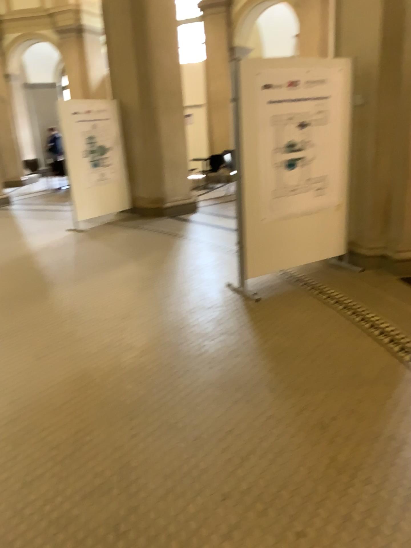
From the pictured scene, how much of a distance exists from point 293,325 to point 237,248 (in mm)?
975

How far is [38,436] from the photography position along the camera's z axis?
235cm

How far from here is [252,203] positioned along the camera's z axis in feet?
12.7

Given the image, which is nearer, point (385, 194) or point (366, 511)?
point (366, 511)

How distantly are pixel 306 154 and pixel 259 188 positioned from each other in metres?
0.60

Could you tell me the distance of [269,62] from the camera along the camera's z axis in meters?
3.66

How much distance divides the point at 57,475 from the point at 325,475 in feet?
3.96

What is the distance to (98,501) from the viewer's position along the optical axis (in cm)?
192

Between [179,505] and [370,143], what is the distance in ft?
11.7

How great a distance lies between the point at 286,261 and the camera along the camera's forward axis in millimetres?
4277

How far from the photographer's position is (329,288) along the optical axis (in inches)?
162

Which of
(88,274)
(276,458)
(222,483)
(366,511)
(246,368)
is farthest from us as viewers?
(88,274)

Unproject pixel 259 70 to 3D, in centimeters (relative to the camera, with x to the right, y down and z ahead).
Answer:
(42, -161, 362)

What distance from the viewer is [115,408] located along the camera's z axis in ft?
8.34

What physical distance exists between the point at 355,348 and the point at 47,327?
7.78 feet

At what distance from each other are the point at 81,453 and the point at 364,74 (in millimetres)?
3851

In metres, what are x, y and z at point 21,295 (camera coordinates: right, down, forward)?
(-1.79, 0.22, 4.37)

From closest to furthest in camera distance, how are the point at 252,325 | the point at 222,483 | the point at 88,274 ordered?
the point at 222,483
the point at 252,325
the point at 88,274

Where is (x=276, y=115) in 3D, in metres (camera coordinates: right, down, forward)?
(0.59, -1.32, 3.82)

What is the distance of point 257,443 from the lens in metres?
2.20

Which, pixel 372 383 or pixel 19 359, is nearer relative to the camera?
pixel 372 383

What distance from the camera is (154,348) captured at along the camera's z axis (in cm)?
320

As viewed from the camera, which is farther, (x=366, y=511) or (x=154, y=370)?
(x=154, y=370)
